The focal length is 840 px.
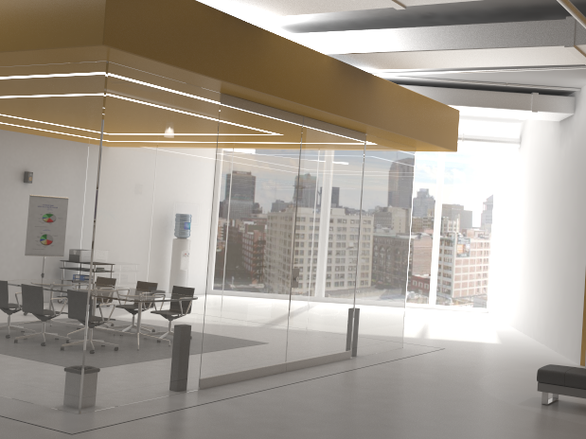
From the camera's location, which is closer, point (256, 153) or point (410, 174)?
point (256, 153)

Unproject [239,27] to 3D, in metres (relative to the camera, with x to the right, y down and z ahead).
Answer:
(-0.55, -2.01, 8.77)

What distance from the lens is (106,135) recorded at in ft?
26.2

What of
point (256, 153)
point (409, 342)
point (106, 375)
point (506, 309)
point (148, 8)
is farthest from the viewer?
point (506, 309)

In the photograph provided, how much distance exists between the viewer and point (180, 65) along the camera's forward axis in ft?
26.4

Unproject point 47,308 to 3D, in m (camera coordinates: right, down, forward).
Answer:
(-2.33, 0.85, 8.18)

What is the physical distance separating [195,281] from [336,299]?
123 inches

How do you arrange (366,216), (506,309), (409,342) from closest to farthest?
(366,216), (409,342), (506,309)

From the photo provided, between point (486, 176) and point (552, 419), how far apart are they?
12771 millimetres

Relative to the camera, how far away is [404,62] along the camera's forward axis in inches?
418

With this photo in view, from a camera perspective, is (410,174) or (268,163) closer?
(268,163)

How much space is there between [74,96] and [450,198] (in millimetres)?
14279

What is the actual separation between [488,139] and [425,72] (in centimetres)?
552

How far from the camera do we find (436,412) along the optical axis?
29.0ft

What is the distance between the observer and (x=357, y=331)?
1232 cm

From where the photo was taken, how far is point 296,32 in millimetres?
11421

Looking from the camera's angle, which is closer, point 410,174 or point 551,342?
point 410,174

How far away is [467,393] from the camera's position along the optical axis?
1006cm

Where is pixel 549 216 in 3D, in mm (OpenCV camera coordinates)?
(4770, -60, 15371)

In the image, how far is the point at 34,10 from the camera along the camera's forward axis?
770 cm

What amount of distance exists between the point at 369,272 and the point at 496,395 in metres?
3.16

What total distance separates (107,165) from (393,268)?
249 inches

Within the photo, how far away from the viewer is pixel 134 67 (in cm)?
818
